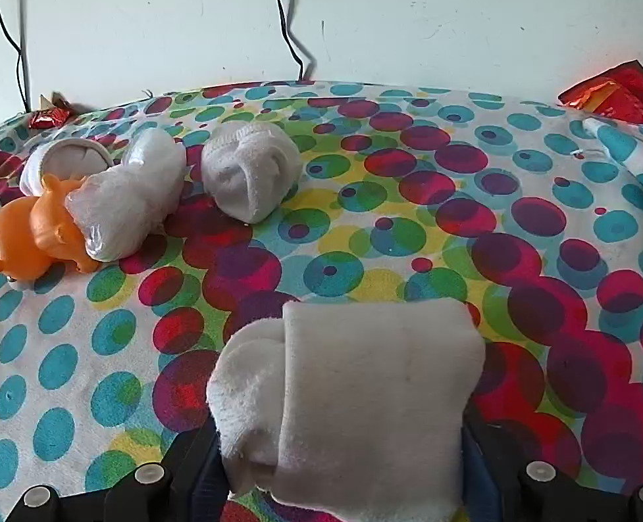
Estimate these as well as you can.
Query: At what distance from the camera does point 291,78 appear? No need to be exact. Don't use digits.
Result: Thirty-two centimetres
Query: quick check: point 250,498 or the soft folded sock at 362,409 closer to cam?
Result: The soft folded sock at 362,409
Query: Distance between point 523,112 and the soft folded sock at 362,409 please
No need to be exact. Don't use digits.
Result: Twenty-five centimetres
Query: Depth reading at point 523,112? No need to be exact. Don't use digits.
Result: Twenty-five centimetres
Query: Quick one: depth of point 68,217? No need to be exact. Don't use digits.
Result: Seventeen centimetres
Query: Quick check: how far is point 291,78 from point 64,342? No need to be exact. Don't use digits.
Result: Twenty-six centimetres
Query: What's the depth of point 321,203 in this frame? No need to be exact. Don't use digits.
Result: Twenty centimetres
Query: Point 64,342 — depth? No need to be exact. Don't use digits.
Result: Sixteen centimetres
